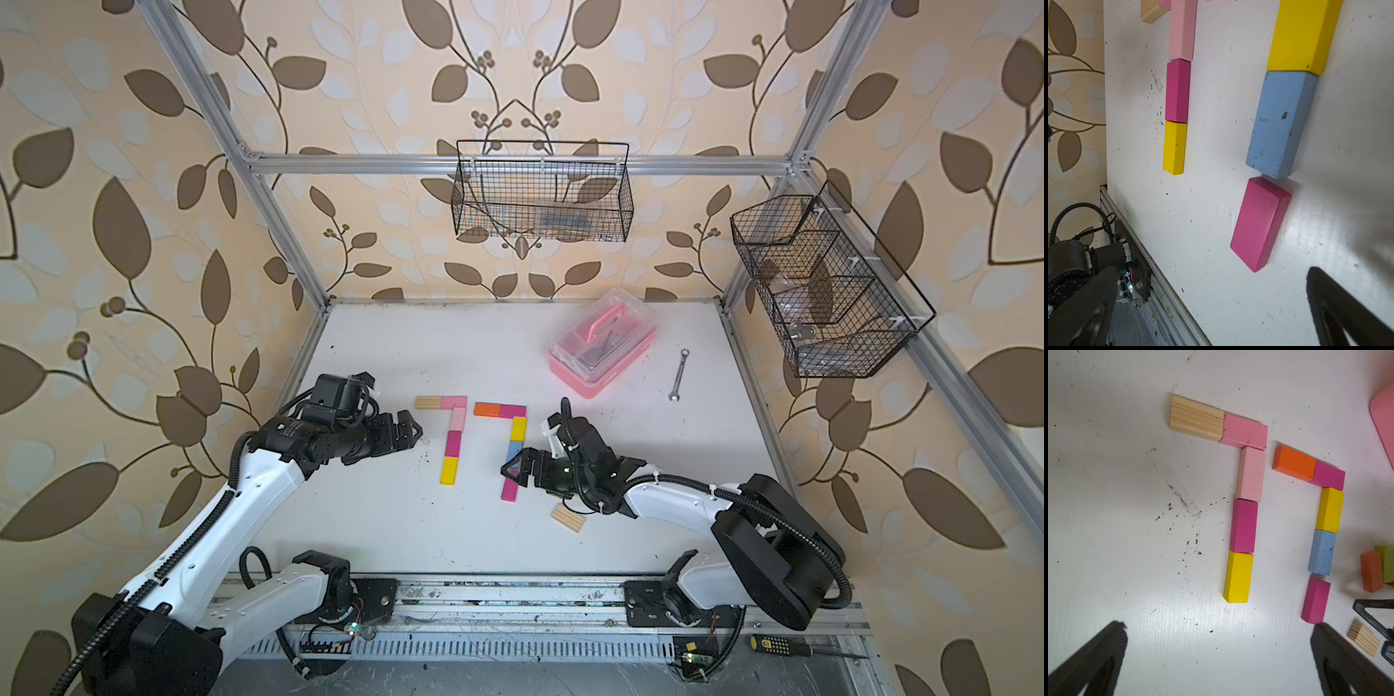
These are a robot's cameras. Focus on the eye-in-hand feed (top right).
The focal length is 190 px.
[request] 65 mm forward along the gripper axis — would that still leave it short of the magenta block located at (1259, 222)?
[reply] no
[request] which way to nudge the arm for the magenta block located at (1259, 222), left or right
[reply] right
